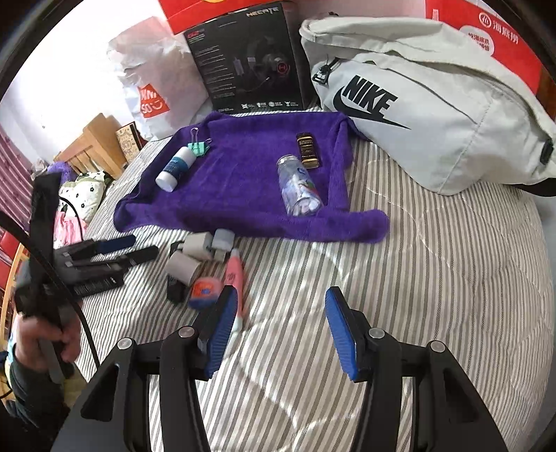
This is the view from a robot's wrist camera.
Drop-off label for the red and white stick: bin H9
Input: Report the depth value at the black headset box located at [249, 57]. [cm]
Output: 30.8
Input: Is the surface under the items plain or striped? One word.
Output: Striped
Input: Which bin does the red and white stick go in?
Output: The red and white stick goes in bin H9.
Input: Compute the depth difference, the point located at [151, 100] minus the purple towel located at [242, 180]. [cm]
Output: 4.7
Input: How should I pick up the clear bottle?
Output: Grip it gently around its middle so the thin plastic doesn't get crushed.
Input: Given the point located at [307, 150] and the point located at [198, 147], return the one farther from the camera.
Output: point located at [198, 147]
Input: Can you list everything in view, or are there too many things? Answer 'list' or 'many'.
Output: Many
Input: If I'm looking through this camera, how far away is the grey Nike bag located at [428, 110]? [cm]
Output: 15.9
